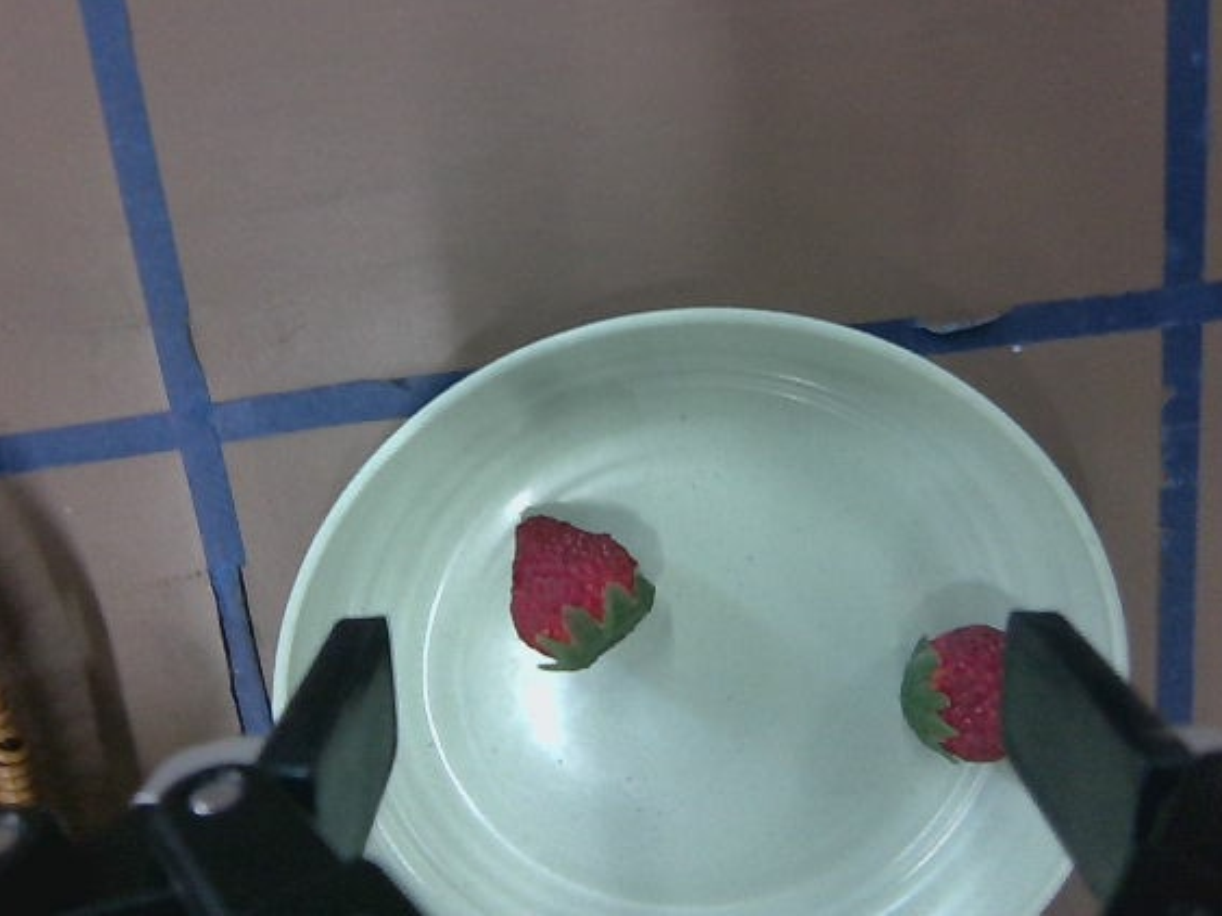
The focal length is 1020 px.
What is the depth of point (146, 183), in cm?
22.8
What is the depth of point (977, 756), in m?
0.23
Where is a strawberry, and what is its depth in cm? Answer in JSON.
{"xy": [578, 595], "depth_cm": 22.0}
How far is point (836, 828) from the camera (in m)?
0.26
